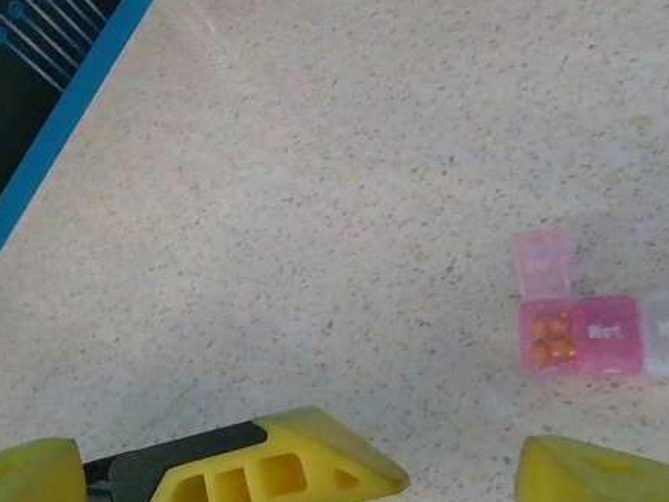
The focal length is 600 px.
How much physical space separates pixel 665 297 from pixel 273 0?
455 millimetres

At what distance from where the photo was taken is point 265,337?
1.363 ft

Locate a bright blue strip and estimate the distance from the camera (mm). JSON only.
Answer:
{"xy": [28, 179], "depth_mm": 650}

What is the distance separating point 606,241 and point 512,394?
104mm

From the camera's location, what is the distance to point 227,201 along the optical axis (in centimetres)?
49.2

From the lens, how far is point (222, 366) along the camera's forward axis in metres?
0.419

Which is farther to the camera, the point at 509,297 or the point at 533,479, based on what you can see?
the point at 509,297

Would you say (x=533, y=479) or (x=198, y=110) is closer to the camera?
(x=533, y=479)

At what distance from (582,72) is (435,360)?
21.9 cm

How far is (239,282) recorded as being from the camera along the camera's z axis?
44.7cm

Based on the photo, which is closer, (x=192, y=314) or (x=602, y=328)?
(x=602, y=328)

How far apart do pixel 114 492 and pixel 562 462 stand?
0.108 meters

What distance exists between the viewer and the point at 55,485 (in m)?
0.082

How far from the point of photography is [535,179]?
38.9cm

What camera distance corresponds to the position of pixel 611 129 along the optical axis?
0.384 meters

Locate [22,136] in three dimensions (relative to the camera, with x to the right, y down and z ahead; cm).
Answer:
(-36.5, -13.3, 67.1)

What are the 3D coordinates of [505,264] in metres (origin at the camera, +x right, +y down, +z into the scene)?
(0.103, 0.008, 0.372)

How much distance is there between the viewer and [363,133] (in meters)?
0.465
